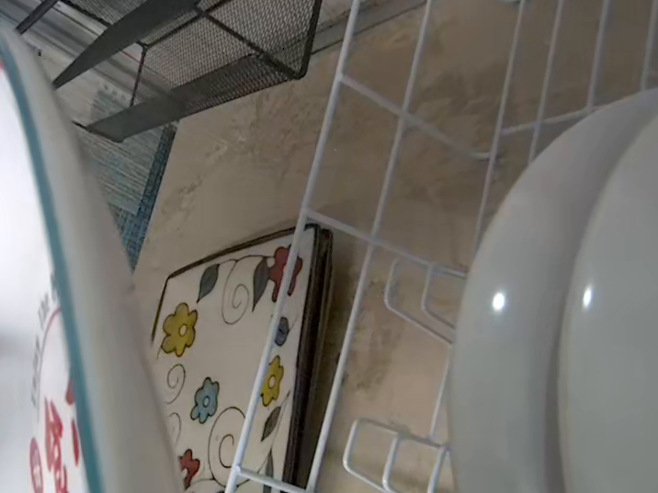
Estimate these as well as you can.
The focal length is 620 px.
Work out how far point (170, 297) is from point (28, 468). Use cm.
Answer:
44 cm.
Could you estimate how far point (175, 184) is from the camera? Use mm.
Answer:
752 mm.
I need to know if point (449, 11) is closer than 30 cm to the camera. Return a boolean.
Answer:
False
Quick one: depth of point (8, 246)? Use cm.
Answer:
15 cm.
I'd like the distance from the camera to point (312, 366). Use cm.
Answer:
44 cm.
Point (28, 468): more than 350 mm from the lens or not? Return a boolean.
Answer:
False
